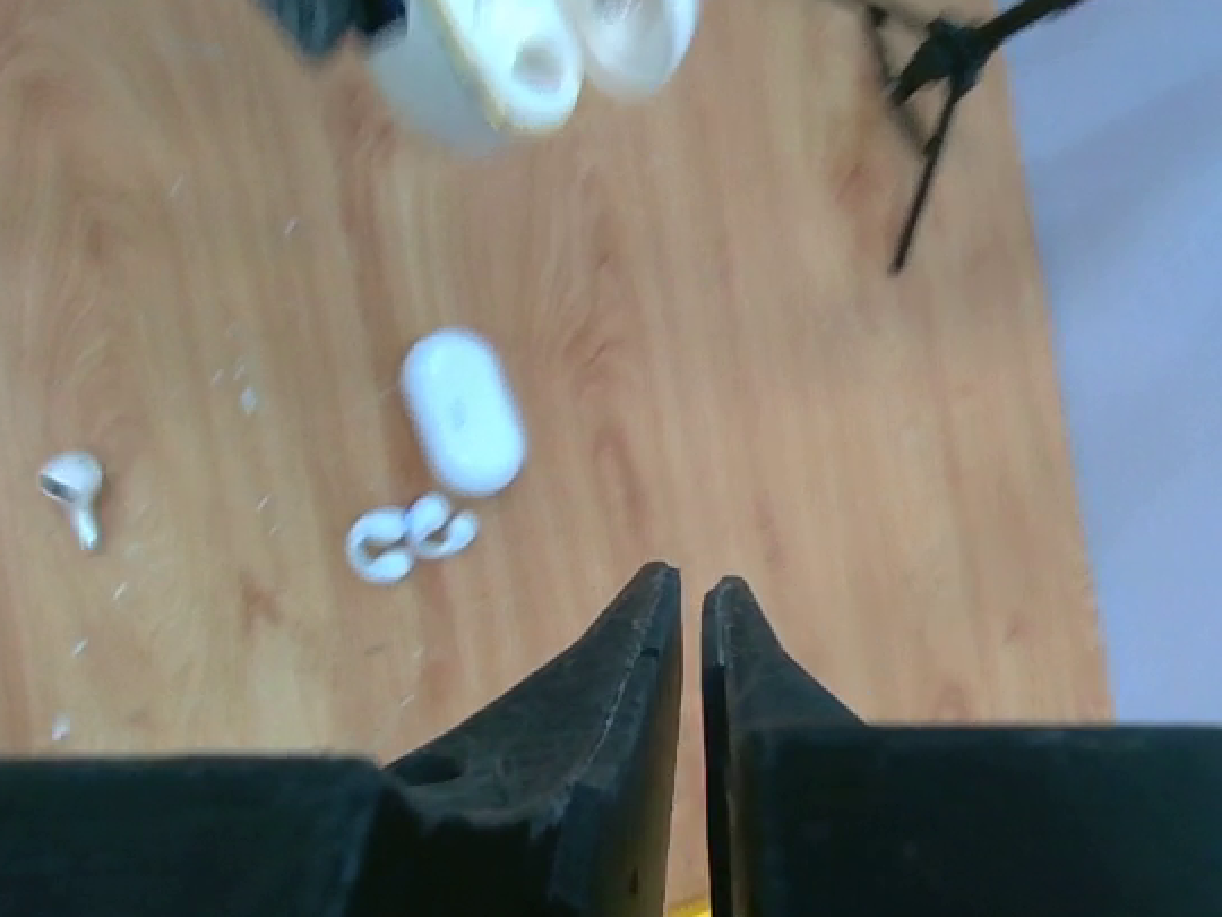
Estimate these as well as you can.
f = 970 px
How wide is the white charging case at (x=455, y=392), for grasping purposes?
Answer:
1.6 inches, roughly.
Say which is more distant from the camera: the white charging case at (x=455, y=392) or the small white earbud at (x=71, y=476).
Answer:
The white charging case is deeper.
